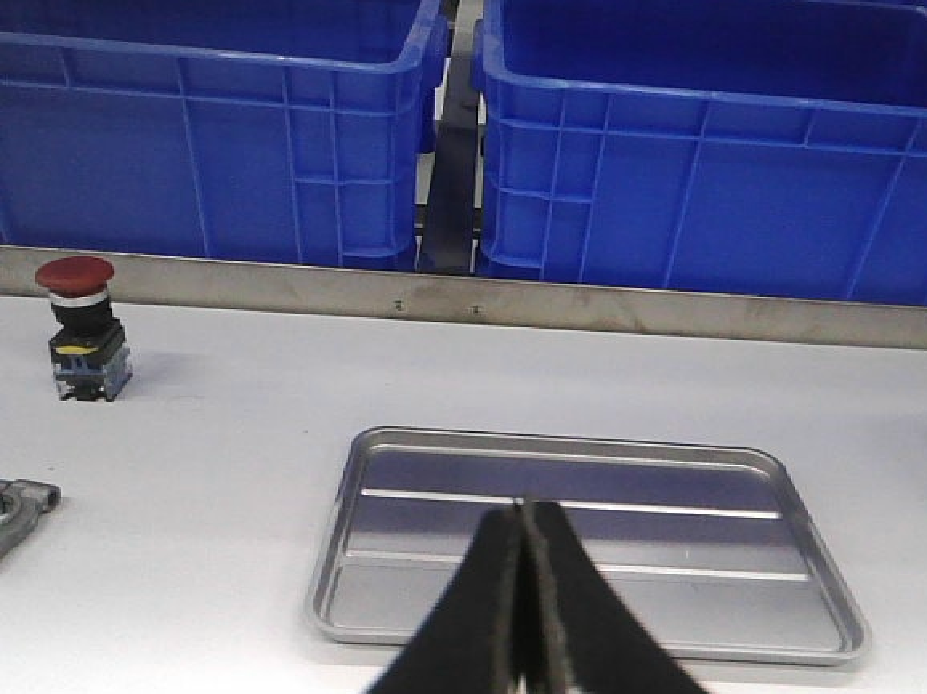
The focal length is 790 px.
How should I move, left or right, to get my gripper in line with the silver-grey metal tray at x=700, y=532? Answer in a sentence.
Measured against the claw, the silver-grey metal tray at x=700, y=532 lies right.
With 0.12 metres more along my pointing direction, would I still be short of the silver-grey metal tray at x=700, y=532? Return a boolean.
true
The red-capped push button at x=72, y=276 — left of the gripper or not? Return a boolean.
true
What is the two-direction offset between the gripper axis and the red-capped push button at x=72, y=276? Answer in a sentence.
To center the red-capped push button at x=72, y=276 on the tool axis, the gripper moves 0.240 metres to the left and 0.042 metres down.
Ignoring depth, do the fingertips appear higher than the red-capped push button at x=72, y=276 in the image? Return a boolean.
False.
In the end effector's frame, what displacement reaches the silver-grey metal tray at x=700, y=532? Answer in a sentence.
The TCP reaches the silver-grey metal tray at x=700, y=532 after a tool-frame translation of 0.091 metres to the right, 0.153 metres down and 0.241 metres forward.
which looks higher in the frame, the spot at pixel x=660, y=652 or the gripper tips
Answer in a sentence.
The gripper tips are higher in the frame.
